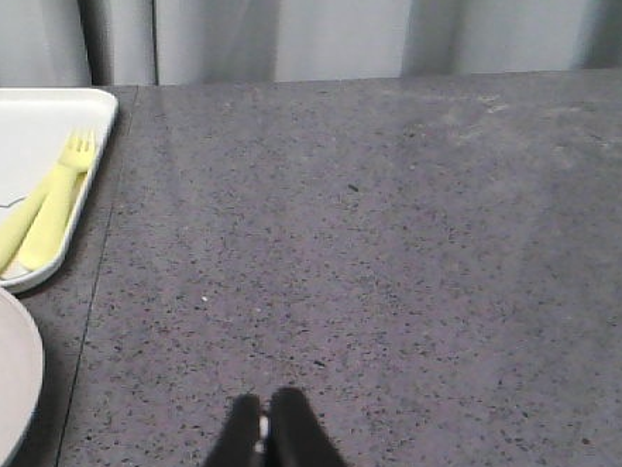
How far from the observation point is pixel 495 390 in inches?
13.71

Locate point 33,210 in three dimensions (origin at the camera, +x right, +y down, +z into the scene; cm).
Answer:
(-18.1, -1.5, 44.5)

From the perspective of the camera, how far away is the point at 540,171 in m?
0.53

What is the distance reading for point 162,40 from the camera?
628 millimetres

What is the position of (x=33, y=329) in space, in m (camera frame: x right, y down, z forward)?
(-0.135, 0.047, 0.329)

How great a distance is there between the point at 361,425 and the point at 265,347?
0.223 feet

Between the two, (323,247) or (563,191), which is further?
(563,191)

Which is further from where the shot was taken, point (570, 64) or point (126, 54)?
point (570, 64)

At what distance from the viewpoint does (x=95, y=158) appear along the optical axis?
495 millimetres

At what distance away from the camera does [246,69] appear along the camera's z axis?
67.0cm

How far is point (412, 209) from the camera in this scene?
481mm

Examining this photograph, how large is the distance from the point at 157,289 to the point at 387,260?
0.14 metres

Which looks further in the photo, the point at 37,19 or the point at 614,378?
the point at 37,19

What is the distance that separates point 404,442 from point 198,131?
13.16 inches

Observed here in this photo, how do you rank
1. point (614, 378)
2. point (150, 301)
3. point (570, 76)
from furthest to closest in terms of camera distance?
point (570, 76) > point (150, 301) > point (614, 378)

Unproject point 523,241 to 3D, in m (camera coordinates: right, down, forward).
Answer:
(0.135, 0.006, 0.454)

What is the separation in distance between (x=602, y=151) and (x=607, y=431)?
0.947 feet

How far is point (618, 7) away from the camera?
2.280 ft

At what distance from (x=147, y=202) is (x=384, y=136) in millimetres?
205

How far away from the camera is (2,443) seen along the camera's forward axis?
11.68 inches

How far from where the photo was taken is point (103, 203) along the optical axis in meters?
0.47

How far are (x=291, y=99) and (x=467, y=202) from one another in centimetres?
20.9

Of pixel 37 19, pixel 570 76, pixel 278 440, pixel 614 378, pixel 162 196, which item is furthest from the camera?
pixel 570 76
